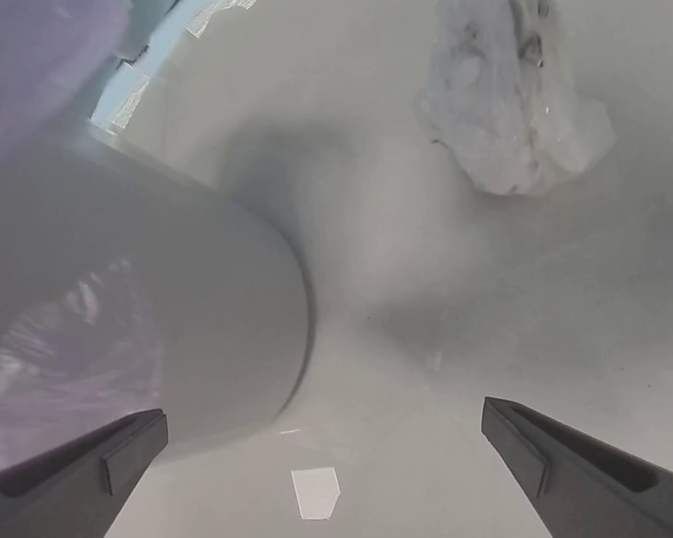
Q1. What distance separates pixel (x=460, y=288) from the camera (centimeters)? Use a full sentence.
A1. The z-distance from the camera to pixel (x=460, y=288) is 18 cm.

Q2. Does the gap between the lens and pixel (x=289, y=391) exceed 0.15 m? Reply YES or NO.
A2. YES

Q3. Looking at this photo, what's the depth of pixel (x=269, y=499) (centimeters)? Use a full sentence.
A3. Along the camera's viewing axis, pixel (x=269, y=499) is 22 cm out.

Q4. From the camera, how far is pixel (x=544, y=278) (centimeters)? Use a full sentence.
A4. The estimated depth of pixel (x=544, y=278) from the camera is 16 cm.

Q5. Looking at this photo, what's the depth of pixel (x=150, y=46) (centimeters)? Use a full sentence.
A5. The depth of pixel (x=150, y=46) is 49 cm.

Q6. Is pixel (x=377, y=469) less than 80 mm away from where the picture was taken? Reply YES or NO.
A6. NO

